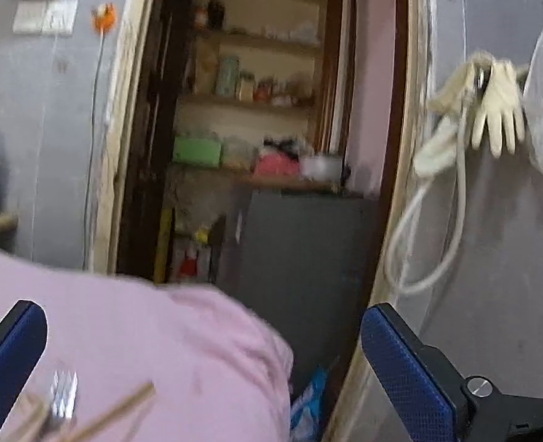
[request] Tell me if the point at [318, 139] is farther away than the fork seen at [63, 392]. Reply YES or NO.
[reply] YES.
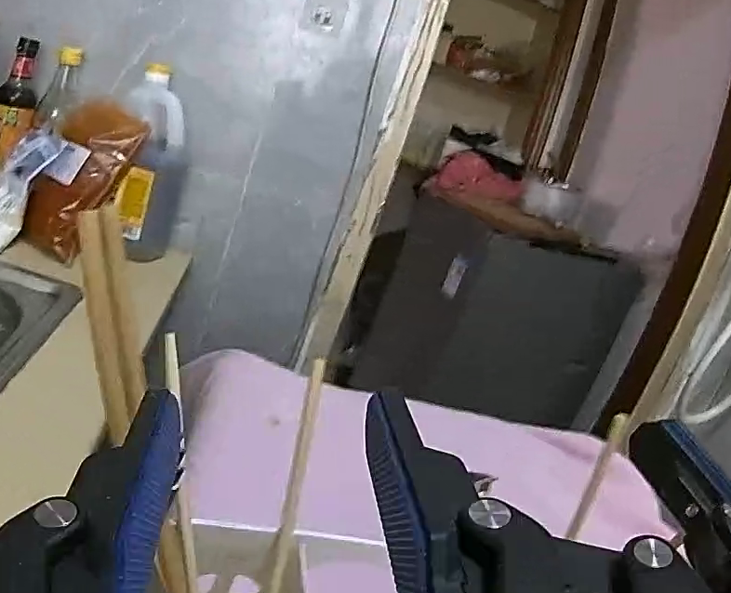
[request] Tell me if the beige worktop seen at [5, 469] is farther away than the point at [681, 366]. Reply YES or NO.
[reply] NO.
